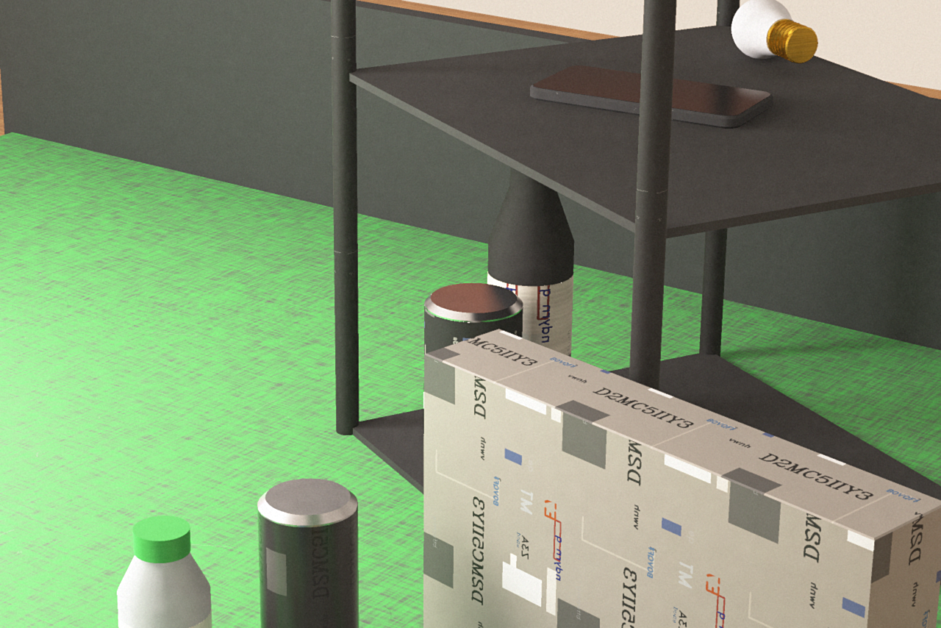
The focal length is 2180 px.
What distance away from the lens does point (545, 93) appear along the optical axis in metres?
1.393

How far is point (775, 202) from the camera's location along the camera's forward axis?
3.948ft

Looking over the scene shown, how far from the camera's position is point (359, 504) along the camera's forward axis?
1447 millimetres

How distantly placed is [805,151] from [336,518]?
1.235 ft

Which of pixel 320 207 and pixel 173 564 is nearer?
pixel 173 564

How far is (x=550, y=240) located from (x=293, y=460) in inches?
9.24

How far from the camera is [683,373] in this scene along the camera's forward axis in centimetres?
165.3

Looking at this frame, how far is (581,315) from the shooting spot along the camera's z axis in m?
1.782

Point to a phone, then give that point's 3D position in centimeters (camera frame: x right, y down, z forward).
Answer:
(626, 96), at (9.9, -13.8, 137.8)

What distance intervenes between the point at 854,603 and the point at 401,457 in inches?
22.03

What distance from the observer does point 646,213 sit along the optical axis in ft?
3.747

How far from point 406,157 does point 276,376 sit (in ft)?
1.260

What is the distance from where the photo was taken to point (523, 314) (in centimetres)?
150.3

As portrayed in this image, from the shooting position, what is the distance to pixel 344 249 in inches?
59.16

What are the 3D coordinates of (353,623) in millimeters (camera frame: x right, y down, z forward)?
(-62, 165, 1164)

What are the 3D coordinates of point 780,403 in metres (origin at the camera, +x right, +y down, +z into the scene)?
(0.228, 0.066, 1.602)

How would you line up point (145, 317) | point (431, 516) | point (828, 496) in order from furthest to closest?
point (145, 317), point (431, 516), point (828, 496)

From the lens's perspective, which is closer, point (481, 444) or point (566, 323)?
point (481, 444)
